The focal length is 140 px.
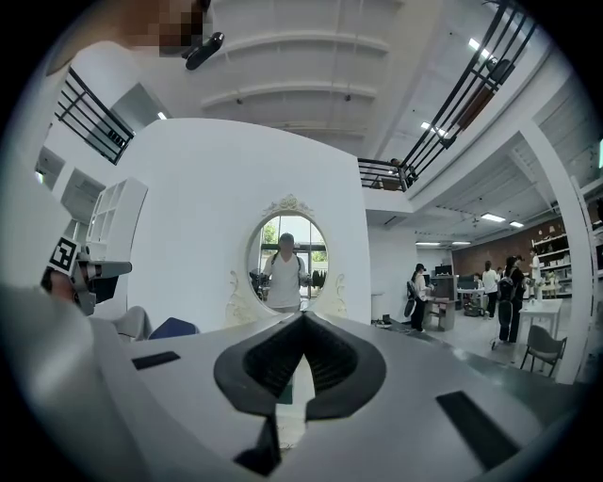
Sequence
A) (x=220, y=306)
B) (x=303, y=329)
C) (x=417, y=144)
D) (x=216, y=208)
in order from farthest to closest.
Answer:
(x=417, y=144) → (x=216, y=208) → (x=220, y=306) → (x=303, y=329)

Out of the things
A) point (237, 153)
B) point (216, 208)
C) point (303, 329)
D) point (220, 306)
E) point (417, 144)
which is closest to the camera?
point (303, 329)

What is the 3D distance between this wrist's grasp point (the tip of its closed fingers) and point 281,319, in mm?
15

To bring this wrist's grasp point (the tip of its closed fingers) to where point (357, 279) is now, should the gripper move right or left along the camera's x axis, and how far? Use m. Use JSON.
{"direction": "right", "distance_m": 0.307}

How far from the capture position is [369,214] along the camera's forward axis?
2.91 meters

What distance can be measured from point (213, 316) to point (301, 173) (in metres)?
1.06

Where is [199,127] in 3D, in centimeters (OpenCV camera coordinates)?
(-106.9, -116.2, 102.6)

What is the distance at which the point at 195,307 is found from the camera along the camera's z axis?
0.70m

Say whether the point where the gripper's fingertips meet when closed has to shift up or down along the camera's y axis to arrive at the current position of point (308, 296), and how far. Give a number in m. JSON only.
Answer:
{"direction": "down", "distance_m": 0.250}

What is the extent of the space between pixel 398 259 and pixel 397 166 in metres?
2.61

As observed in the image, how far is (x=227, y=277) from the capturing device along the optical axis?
74.6cm

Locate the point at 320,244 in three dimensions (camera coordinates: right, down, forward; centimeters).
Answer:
(9.9, 2.1, 79.7)

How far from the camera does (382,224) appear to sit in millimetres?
3911

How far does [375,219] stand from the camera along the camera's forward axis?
3479 millimetres

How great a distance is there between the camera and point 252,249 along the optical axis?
794 millimetres

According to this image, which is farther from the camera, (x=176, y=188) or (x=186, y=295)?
(x=176, y=188)

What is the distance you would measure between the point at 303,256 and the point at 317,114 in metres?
5.29

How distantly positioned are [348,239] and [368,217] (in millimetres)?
2894

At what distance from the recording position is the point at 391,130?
3.17 m

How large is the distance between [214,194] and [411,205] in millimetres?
3434

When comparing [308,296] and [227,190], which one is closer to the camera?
[308,296]

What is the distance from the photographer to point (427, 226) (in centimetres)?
375.6

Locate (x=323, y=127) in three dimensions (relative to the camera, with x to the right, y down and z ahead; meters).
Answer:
(0.725, -4.068, 4.282)

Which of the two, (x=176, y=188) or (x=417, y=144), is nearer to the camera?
(x=176, y=188)

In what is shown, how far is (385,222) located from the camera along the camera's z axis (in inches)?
146.77

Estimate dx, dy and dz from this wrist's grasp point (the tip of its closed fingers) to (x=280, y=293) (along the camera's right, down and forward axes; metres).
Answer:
(-0.121, 0.239, 0.645)

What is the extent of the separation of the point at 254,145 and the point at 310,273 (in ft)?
3.43
